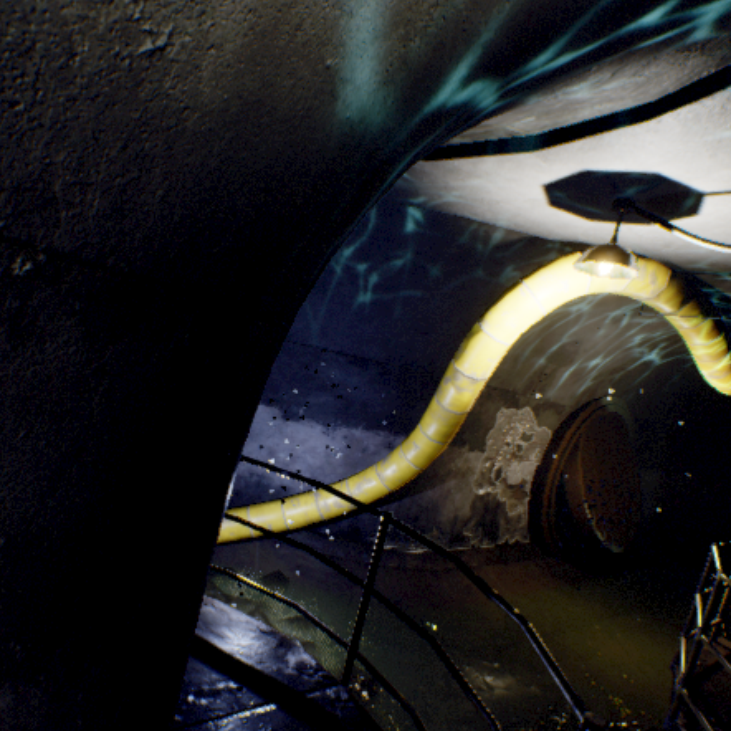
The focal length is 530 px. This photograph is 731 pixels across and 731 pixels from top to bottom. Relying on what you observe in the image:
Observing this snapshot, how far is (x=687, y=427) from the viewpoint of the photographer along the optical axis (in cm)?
1237

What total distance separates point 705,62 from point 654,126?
0.46 meters

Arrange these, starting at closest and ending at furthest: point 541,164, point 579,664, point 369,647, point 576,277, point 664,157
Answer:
1. point 664,157
2. point 541,164
3. point 576,277
4. point 369,647
5. point 579,664

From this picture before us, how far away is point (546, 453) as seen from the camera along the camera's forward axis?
353 inches

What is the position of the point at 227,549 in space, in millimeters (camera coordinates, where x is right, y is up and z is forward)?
(-1867, -2503, 6768)

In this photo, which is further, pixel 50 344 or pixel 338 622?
pixel 338 622

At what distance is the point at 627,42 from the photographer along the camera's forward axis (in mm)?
2274

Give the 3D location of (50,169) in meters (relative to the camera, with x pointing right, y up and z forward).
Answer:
(-0.53, 0.32, 0.89)

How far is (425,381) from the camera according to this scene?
7187 millimetres

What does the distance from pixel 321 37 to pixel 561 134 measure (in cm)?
287

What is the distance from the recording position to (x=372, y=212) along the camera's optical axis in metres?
5.86

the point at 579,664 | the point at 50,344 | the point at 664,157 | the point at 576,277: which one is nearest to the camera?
the point at 50,344

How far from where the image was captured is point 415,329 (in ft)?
22.7

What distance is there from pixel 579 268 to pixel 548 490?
18.3ft

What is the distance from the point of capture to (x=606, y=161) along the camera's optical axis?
3649 millimetres

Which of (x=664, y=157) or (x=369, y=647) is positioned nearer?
(x=664, y=157)

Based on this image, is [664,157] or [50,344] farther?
[664,157]

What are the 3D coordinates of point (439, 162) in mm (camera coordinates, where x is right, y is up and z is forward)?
(533, 1482, 4235)

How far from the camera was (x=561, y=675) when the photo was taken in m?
1.86

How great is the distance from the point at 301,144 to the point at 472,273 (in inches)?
210

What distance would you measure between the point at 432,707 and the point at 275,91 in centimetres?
559

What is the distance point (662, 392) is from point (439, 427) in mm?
6834

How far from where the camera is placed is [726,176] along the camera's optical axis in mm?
3515
